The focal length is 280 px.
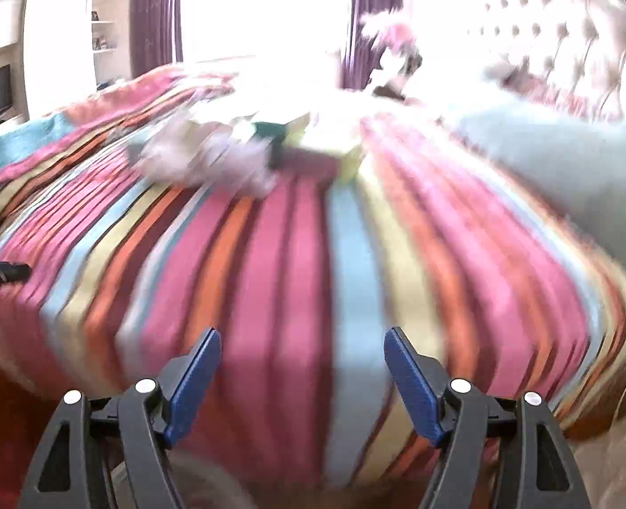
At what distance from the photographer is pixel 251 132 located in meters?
0.31

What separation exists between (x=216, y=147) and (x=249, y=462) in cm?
30.3

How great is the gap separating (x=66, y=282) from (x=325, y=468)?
0.30 metres

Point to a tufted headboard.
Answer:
(567, 43)

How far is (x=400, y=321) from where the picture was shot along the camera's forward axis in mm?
168

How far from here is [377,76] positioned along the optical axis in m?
1.73

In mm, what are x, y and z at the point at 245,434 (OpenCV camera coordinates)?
(-50, 136, 171)

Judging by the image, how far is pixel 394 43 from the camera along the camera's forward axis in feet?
4.93

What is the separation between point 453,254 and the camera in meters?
0.21

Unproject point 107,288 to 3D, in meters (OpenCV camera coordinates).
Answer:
(-0.169, 0.027, 0.179)

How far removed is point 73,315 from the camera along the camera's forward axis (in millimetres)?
160

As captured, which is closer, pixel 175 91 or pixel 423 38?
pixel 175 91

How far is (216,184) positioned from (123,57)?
3.44m

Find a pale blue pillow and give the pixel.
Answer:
(567, 164)

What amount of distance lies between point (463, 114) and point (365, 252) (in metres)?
0.65

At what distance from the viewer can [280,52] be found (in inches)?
89.52

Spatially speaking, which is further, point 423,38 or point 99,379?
point 423,38

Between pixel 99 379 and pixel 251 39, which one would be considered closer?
pixel 99 379

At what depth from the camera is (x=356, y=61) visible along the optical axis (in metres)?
2.17
